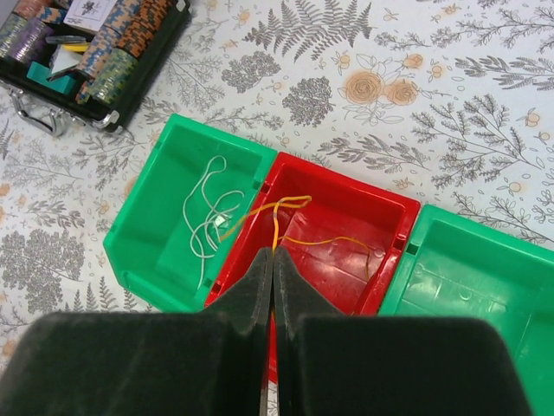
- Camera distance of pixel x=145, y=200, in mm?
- 330 mm
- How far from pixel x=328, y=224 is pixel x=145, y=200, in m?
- 0.180 m
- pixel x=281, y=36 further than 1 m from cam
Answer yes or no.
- No
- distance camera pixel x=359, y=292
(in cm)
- 31.3 cm
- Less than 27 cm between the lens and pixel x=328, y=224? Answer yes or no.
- No
